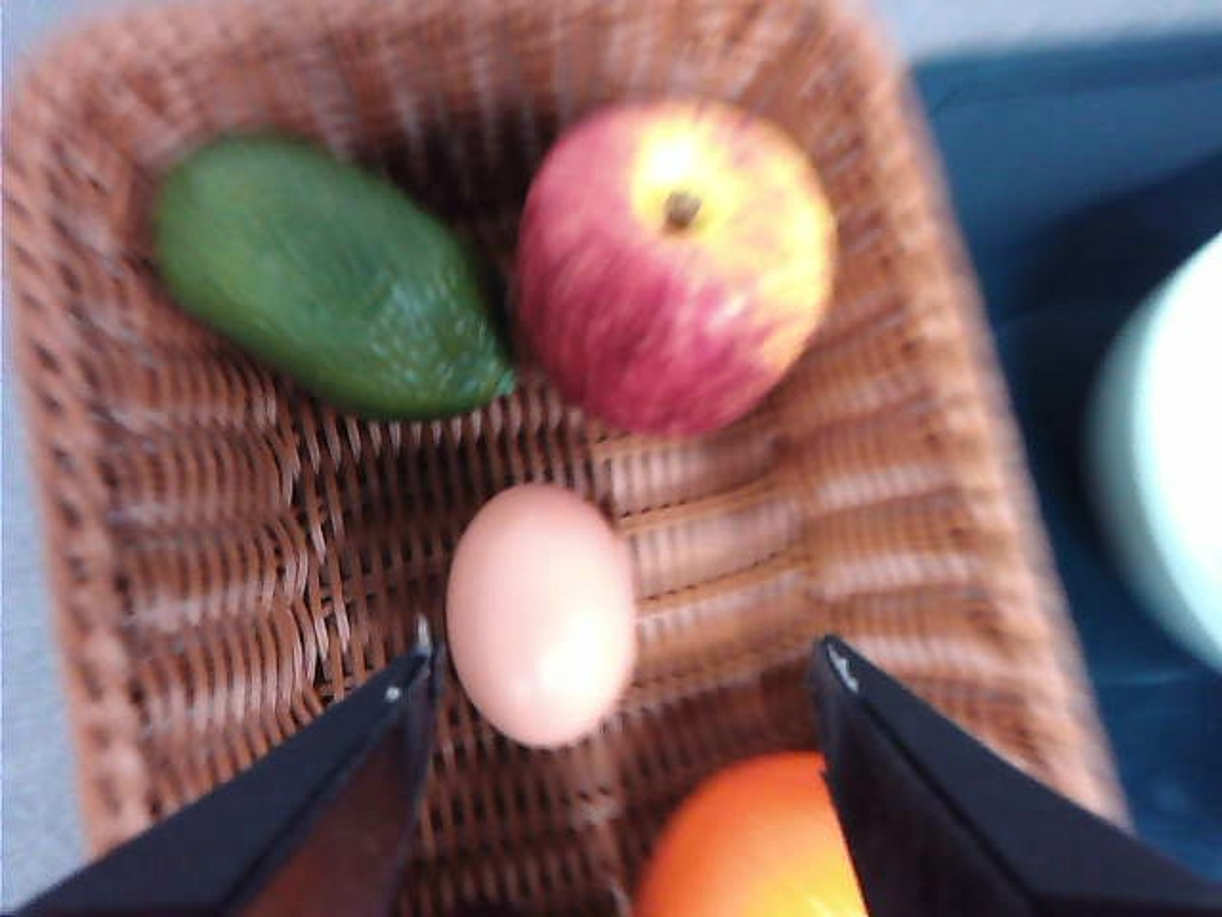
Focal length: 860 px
A grasp on the apple seen at x=676, y=239 requires a jaw opening of about 3 in.
A grasp on the green fruit seen at x=302, y=256 requires a jaw opening of about 2 in.
The depth at the egg seen at x=541, y=610 is 8 in.
In this photo, of the basket seen at x=252, y=539 and the apple seen at x=676, y=239, the more distant one is the basket.
